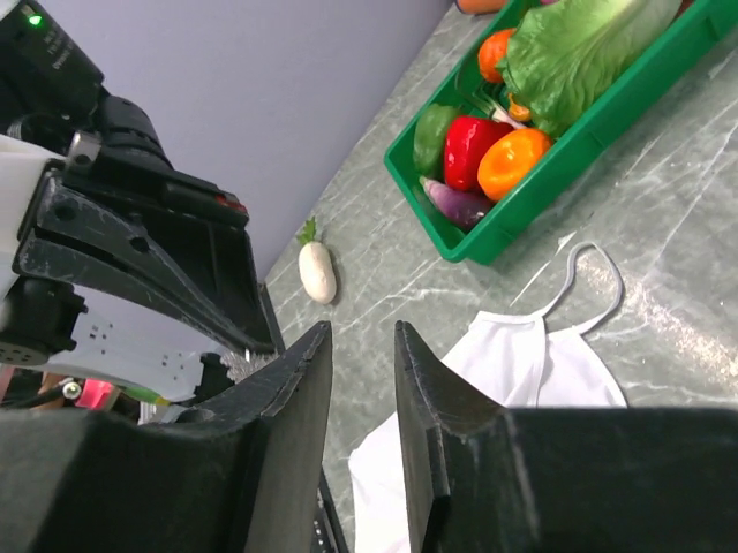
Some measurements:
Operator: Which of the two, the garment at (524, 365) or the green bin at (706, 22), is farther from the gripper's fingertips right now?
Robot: green bin
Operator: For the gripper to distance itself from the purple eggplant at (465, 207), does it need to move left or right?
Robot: left
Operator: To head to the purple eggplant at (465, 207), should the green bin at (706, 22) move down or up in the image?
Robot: down
